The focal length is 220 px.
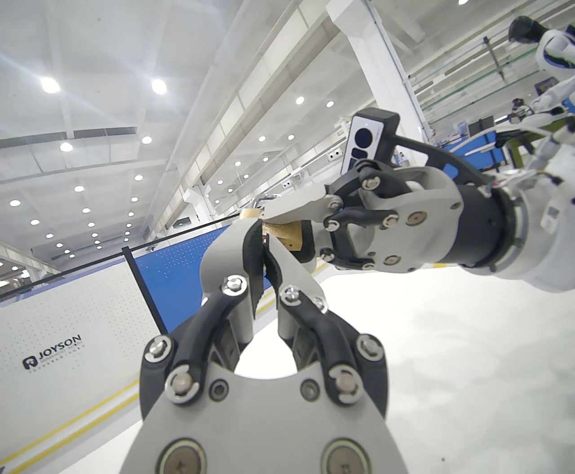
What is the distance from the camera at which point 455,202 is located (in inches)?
4.74

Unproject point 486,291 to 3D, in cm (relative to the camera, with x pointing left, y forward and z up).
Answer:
(-38.7, 36.5, -9.4)

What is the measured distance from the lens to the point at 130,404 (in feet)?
4.866

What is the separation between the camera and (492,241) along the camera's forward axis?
13.2cm

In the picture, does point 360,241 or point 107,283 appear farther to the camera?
point 107,283

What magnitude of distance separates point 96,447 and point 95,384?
1.723 ft

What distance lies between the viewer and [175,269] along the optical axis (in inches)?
81.52

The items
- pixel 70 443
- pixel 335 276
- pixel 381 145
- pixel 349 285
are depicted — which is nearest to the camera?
pixel 381 145

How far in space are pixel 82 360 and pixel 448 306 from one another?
89.29 inches

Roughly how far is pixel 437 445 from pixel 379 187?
0.838ft

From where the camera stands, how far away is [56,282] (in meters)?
1.526

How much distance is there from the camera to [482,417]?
18.9cm

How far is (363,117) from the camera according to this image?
7.52 inches

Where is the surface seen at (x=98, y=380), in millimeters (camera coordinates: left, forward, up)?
(1366, 1573, -1103)

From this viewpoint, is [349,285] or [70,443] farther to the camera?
[70,443]

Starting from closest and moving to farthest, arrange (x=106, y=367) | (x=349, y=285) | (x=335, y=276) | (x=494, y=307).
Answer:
(x=494, y=307) → (x=349, y=285) → (x=335, y=276) → (x=106, y=367)

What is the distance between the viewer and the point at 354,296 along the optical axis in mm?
545

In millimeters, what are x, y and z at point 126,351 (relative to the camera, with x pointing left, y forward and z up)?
(1216, 1719, -926)

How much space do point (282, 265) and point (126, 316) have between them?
2.162 m

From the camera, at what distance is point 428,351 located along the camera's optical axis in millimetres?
298

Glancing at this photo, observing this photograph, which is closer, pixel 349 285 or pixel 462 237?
pixel 462 237

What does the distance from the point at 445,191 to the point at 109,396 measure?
2.408 m

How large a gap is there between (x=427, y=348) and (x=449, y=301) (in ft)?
0.441
